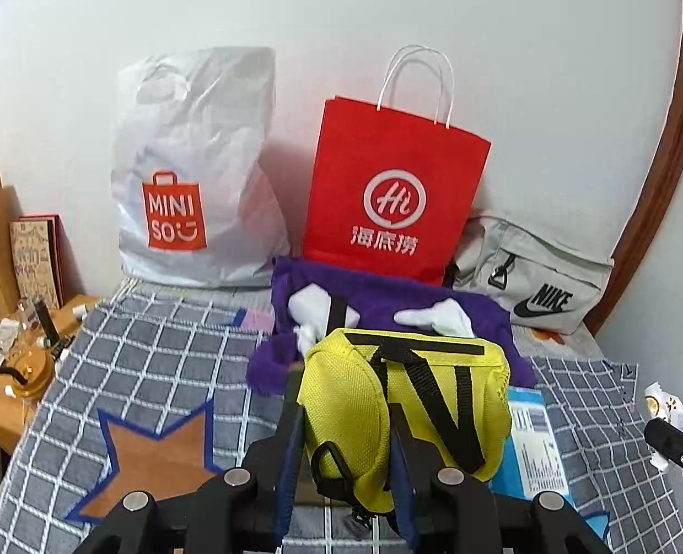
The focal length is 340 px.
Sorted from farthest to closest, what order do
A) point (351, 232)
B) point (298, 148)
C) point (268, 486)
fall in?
point (298, 148) > point (351, 232) > point (268, 486)

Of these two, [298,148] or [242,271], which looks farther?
[298,148]

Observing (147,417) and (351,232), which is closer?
(147,417)

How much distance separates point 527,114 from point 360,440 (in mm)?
612

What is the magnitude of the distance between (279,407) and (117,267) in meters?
0.54

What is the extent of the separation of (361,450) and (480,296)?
0.47m

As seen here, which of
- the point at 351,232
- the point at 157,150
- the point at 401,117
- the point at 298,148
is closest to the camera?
the point at 157,150

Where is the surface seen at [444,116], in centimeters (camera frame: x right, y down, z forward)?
(16.6, -27.0, 49.9)

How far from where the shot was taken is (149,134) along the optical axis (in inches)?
12.11

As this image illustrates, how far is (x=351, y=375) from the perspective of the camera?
108 millimetres

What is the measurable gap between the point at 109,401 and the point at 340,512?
0.26 metres

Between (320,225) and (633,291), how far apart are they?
73.8 centimetres

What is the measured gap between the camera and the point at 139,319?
0.38 meters

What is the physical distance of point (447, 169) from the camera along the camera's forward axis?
1.404 feet

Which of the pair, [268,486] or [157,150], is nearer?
[268,486]

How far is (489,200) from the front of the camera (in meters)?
0.58

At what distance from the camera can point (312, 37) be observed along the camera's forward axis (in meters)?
0.42

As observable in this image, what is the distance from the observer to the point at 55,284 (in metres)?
0.56

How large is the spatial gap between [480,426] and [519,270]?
455 mm

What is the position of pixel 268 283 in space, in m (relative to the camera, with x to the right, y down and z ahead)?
(-0.105, 0.009, 0.480)

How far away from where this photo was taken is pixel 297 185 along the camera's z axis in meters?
0.56

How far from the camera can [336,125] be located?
0.40 meters

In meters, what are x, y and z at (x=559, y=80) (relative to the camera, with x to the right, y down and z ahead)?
(0.383, -0.373, 0.442)
